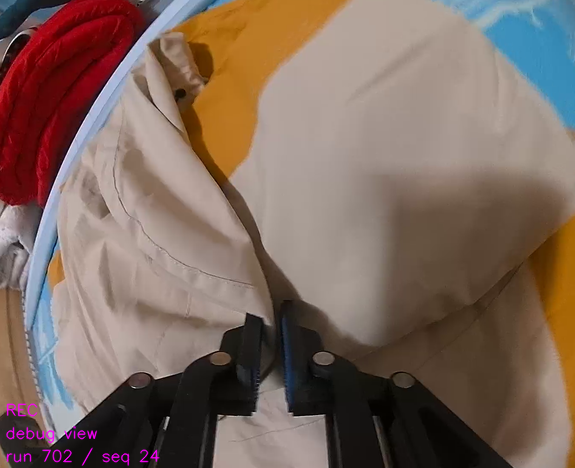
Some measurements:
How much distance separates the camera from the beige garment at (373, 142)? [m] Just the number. 0.097
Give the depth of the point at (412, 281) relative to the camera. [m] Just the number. 0.093
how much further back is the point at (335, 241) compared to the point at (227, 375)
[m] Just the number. 0.034
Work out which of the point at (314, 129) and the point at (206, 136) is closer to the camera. point at (314, 129)
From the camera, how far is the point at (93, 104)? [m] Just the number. 0.377
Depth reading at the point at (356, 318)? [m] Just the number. 0.101
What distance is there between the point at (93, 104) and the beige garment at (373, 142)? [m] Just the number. 0.559
